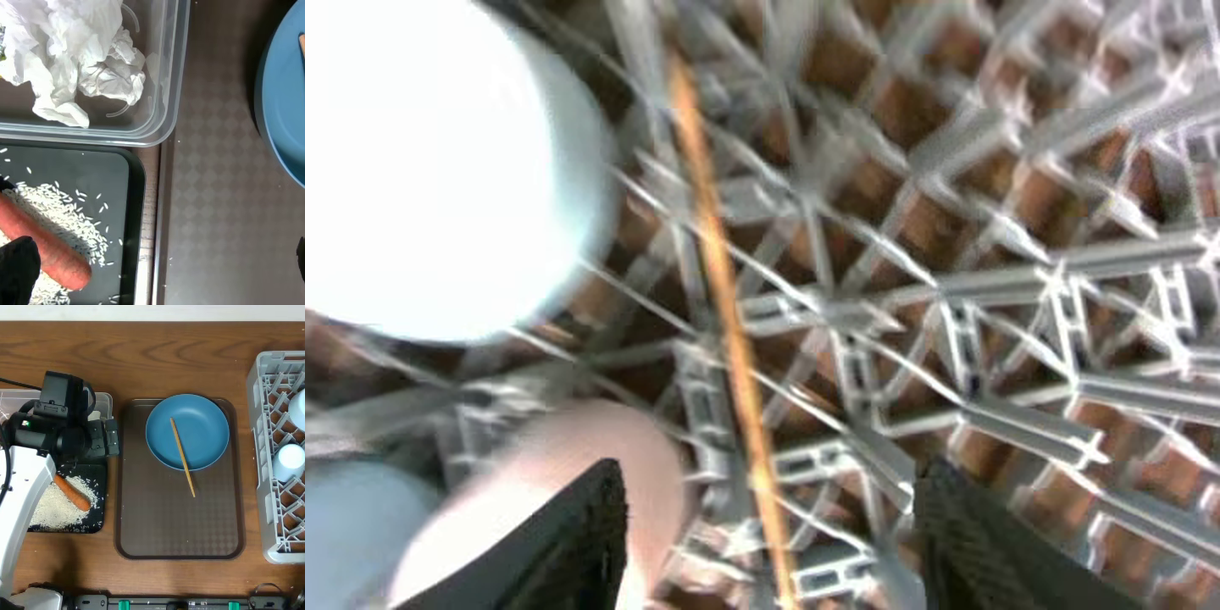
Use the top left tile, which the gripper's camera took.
Query: The gripper needs to line up with the carrot at pixel (x=20, y=224); what side-to-side move does that take?
[A] 12 cm right [B] 12 cm left
Result: B
Query: After going 5 cm forward, am I still short of the carrot at pixel (x=20, y=224)?
[A] No [B] Yes
Result: B
